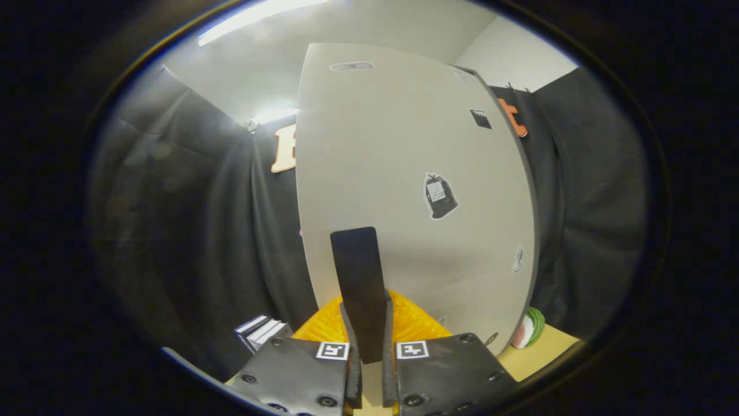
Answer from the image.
Where along the depth axis is pixel (283,266), counting from the camera in centimeters? Digits only.
75.1
Camera-to-pixel (272,297) range in centimeters? Digits only.
73.8
Find which of pixel (243,173) and pixel (406,333) lies farther from the camera.
pixel (243,173)
Depth reading at pixel (277,236) in centimeters? Digits only.
76.7
